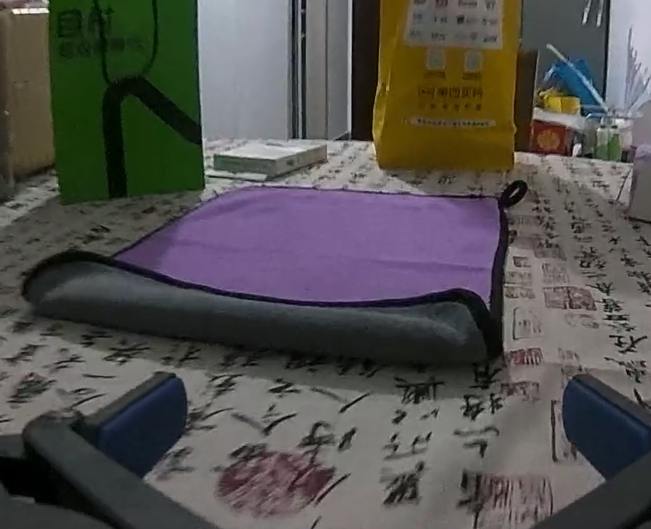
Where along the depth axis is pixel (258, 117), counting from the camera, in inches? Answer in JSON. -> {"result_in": 136.5}
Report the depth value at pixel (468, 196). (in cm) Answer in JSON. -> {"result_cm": 58.2}
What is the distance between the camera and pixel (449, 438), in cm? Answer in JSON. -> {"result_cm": 23.6}
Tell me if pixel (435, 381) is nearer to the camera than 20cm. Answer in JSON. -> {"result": false}
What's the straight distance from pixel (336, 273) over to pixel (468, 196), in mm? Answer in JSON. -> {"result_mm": 237}
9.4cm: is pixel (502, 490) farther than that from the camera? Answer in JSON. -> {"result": true}
